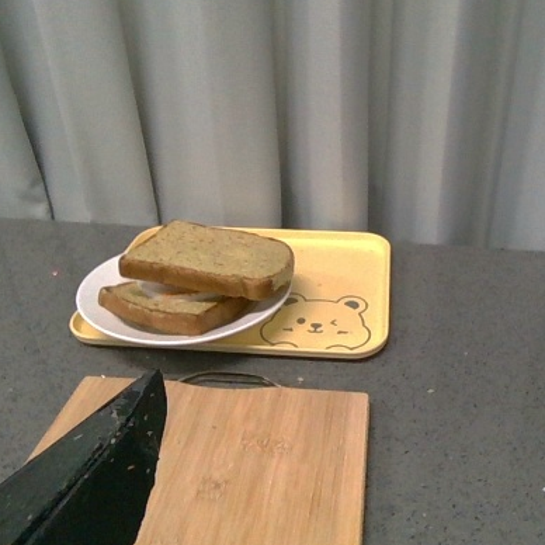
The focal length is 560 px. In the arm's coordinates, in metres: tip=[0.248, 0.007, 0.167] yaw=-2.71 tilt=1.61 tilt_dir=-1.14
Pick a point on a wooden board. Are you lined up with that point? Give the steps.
Wooden board: pixel (257, 497)
Spot straight below the gripper: below the picture
Gap right in the picture ≈ -0.069 m
Gap up in the picture ≈ 0.176 m
Picture right, in the arm's axes = (cos(yaw), sin(yaw)) = (cos(-2.71), sin(-2.71)) = (-0.908, -0.418)
Picture up, in the arm's axes = (-sin(yaw), cos(yaw)) = (0.418, -0.908)
Move = gap right · picture right + gap up · picture up = -0.069 · (-0.908, -0.418) + 0.176 · (0.418, -0.908) = (0.136, -0.131) m
New position = tip + move = (0.248, 0.007) + (0.136, -0.131) = (0.384, -0.124) m
Length of the move = √(0.136² + (-0.131)²) = 0.189 m
Lined up (within 0.02 m)? 0.189 ≥ 0.02, so no
